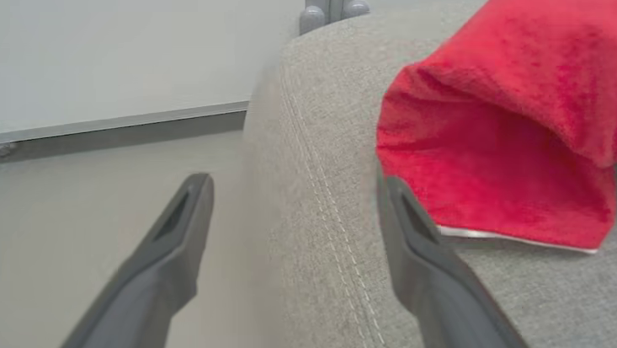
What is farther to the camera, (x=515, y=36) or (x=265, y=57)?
(x=265, y=57)

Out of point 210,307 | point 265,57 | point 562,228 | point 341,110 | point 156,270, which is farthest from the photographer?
point 265,57

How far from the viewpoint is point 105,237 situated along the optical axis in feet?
1.881

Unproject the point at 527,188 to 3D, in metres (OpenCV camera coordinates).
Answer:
(0.093, 0.006, 0.184)

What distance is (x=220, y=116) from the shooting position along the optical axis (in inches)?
29.61

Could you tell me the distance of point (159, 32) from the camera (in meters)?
0.560

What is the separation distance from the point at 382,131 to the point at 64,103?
56.9cm

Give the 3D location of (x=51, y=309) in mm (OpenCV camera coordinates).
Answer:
(-321, 170, 499)

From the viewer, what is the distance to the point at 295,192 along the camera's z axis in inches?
10.13

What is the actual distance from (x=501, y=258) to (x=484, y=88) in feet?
0.247

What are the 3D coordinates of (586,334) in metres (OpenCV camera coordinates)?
(0.103, 0.060, 0.162)

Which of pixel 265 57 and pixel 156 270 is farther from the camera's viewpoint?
pixel 265 57

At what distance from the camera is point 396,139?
0.206 meters

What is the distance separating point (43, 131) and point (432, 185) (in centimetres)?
64.6

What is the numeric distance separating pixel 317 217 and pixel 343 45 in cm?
15.3

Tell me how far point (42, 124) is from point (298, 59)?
496 mm

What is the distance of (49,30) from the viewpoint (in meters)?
0.519

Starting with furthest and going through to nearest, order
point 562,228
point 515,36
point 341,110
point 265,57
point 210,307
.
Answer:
point 265,57, point 210,307, point 341,110, point 562,228, point 515,36

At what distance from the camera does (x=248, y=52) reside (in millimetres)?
617

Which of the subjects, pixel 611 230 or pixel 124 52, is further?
pixel 124 52

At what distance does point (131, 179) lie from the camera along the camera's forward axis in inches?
25.53

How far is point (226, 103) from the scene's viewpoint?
67.2 centimetres

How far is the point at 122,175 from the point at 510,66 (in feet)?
2.054
